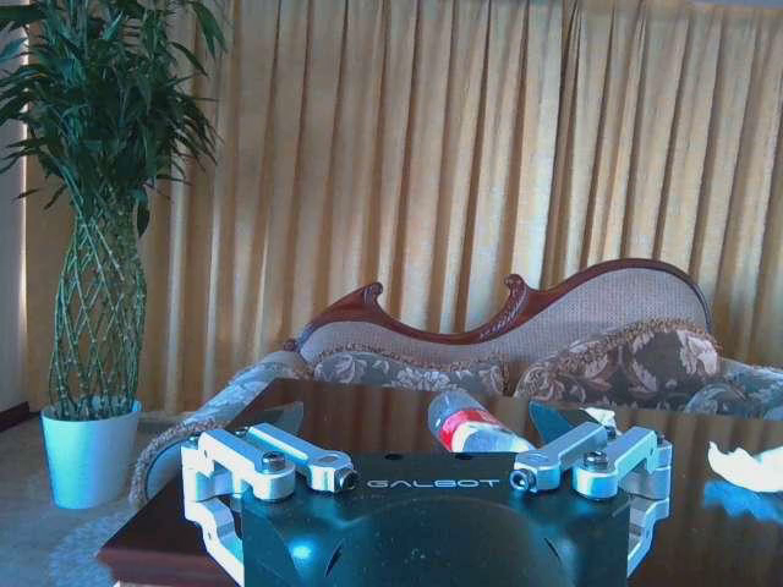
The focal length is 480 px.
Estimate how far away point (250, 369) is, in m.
1.60
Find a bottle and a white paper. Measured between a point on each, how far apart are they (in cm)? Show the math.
Bottle: at (471, 428), depth ≈ 47.5 cm
White paper: at (749, 465), depth ≈ 50.8 cm
Gap in the image plane ≈ 30.6 cm
Depth gap = 50.8 − 47.5 = 3.3 cm
Total distance = √(gap in the image plane² + depth gap²) = √(30.6² + 3.3²) = 30.8 cm
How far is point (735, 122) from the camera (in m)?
2.41
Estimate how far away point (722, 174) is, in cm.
243.4
